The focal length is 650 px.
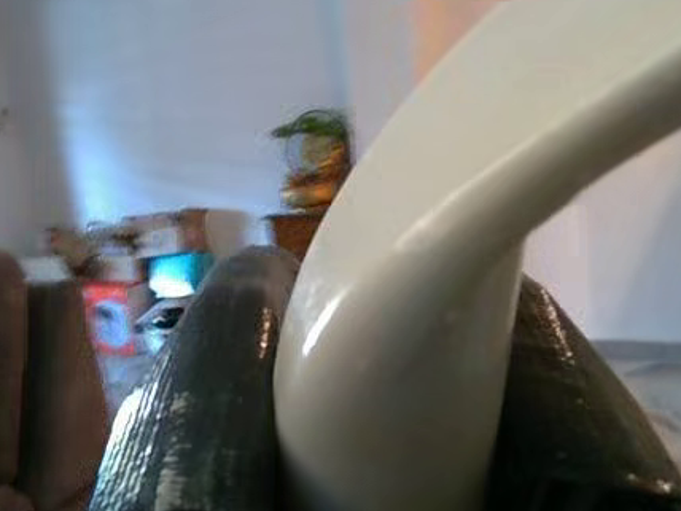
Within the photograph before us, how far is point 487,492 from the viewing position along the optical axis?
63mm

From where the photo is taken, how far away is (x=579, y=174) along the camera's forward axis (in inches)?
2.48

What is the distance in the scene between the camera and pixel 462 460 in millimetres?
59

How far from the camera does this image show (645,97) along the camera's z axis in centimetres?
5.9

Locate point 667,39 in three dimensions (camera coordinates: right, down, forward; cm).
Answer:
(2.8, -1.8, 5.8)

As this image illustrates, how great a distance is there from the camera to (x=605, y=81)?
0.198ft

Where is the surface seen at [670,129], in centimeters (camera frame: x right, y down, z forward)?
(2.9, -1.1, 6.1)

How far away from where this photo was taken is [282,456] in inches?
2.31

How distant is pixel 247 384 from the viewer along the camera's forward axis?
0.202ft

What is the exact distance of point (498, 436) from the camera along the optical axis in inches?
2.44

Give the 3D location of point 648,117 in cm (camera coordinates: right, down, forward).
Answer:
(2.7, -1.2, 6.0)

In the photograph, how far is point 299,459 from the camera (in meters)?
0.06
